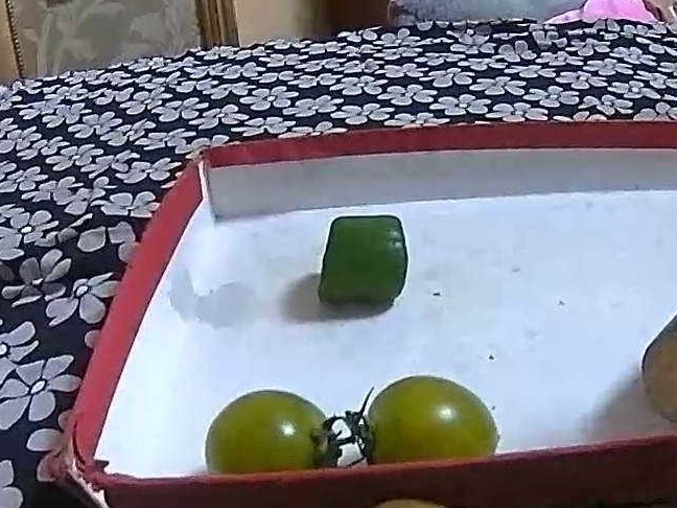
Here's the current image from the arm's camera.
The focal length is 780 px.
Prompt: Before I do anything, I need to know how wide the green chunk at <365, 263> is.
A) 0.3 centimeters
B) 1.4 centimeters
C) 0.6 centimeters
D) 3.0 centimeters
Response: D

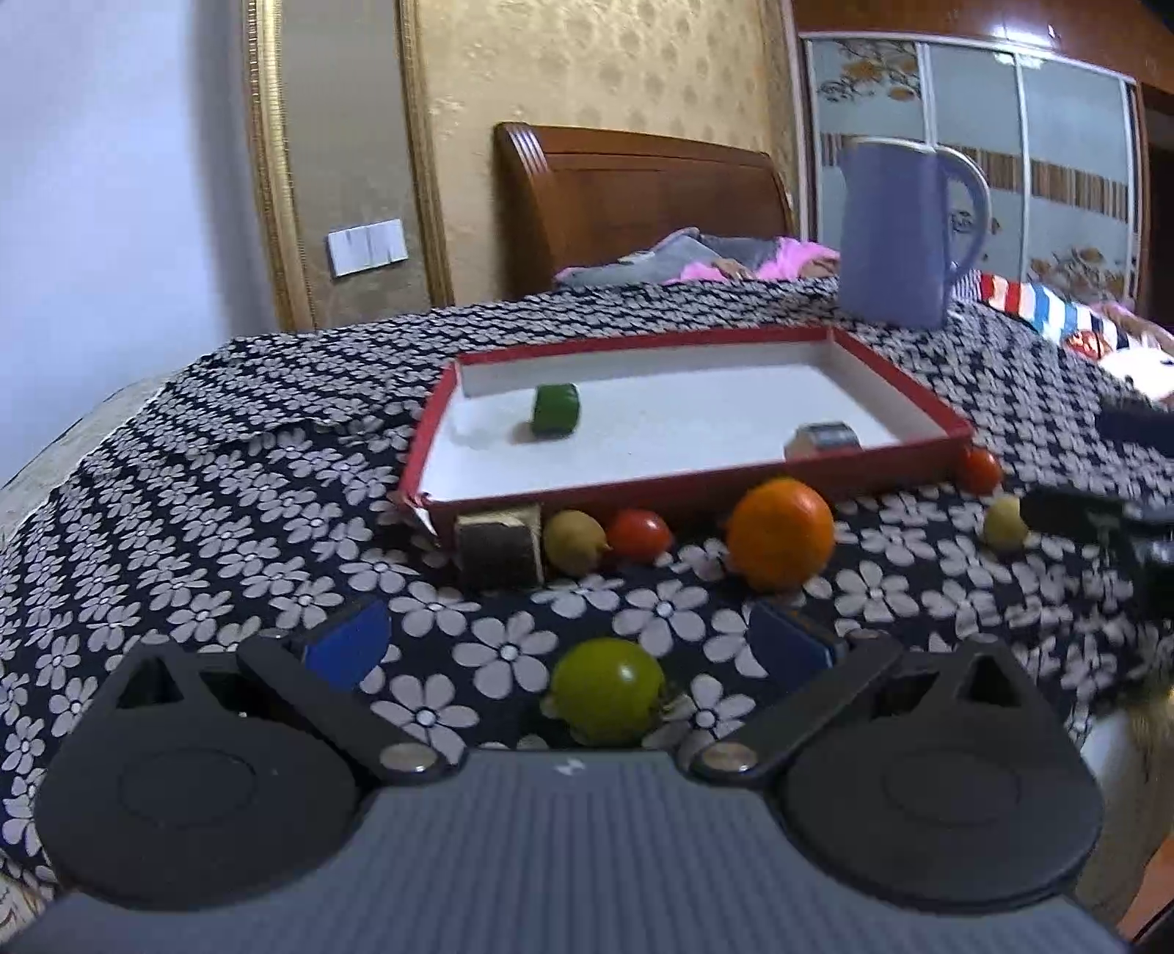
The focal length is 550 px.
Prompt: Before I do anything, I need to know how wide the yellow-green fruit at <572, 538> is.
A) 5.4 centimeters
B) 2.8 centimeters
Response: B

